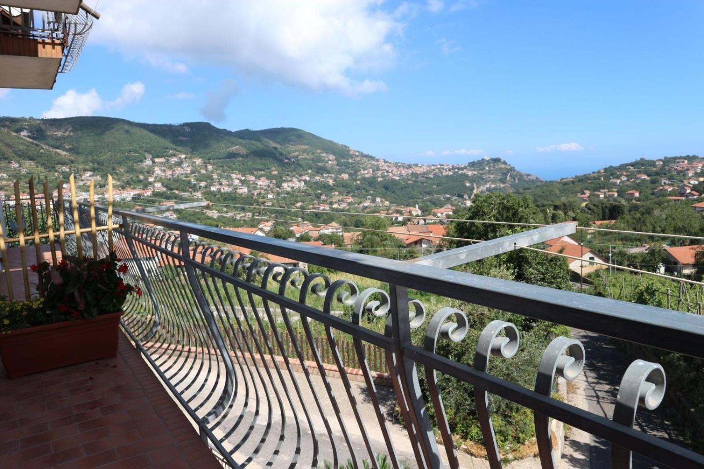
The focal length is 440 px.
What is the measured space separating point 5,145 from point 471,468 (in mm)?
29792

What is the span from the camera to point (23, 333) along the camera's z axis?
8.89 ft

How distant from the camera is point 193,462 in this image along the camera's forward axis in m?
1.94

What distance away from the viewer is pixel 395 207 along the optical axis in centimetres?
4297

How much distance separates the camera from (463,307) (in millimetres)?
11977

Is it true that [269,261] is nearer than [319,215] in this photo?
Yes

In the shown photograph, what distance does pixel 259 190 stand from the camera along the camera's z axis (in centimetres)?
3538

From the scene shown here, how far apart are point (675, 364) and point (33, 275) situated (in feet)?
41.3

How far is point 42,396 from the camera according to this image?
256cm

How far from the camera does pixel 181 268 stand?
2.25m

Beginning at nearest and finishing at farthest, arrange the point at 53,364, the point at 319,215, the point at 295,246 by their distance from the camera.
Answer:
the point at 295,246, the point at 53,364, the point at 319,215

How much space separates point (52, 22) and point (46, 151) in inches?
1083

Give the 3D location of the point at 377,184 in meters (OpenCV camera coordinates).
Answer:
(3.05, -5.98, 52.28)

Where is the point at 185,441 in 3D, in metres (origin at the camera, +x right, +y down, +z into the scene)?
(-0.79, 0.99, 2.10)

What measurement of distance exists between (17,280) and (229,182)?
104ft

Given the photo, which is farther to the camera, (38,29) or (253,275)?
(38,29)

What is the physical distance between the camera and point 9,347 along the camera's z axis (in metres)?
2.71

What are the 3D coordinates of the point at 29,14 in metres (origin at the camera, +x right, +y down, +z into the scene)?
(-4.70, -3.20, 6.42)

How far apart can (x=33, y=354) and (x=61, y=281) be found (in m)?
0.51

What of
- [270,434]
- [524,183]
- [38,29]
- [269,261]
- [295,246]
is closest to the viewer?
[295,246]

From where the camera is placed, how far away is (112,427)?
222cm

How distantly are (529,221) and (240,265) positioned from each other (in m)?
26.9

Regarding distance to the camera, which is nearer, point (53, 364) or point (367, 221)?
point (53, 364)
